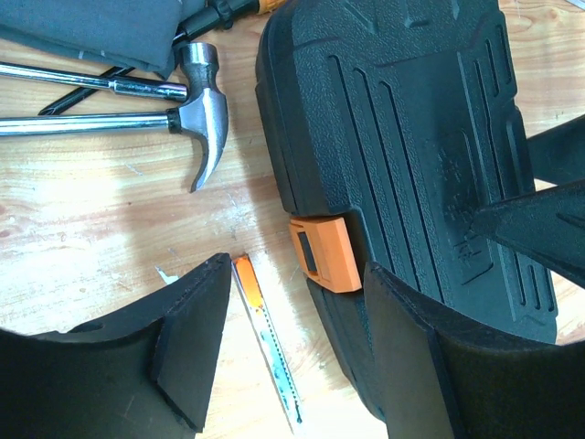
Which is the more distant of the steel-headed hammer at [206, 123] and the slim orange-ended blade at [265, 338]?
It would be the slim orange-ended blade.

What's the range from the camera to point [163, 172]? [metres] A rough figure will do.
Looks like 0.19 m.

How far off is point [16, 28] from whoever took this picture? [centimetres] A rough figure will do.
Maybe 14 cm.

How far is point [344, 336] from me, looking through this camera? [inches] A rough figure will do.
Depth: 7 in.

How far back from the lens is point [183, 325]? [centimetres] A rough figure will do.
I'd estimate 9 cm.

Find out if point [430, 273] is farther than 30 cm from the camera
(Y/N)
N

